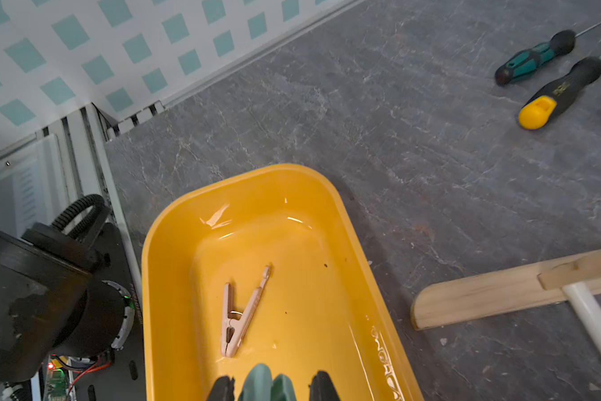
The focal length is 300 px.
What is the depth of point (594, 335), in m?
0.21
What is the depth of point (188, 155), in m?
0.37
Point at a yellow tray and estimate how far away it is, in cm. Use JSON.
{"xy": [271, 215], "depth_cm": 29.4}
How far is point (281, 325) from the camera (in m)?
0.26
